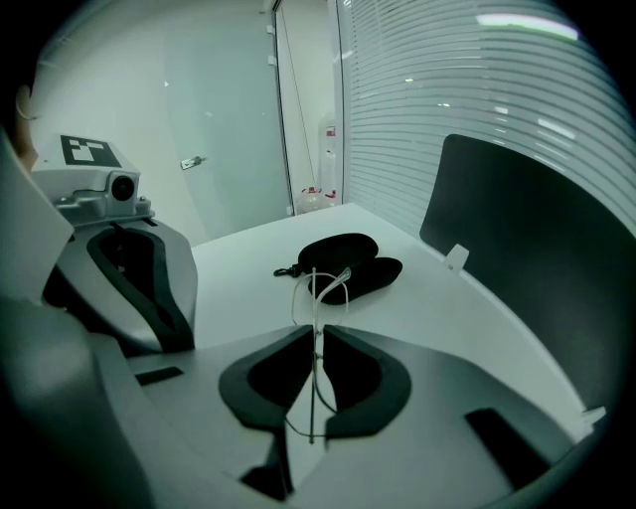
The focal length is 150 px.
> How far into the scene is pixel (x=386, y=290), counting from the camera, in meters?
0.240 m
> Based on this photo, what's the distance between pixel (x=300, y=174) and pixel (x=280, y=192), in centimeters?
37.2 cm
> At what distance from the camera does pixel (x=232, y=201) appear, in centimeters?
116.7 cm
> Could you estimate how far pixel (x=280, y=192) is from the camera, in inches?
51.8 in
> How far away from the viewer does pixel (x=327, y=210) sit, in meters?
0.503 m
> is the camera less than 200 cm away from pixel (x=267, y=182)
yes
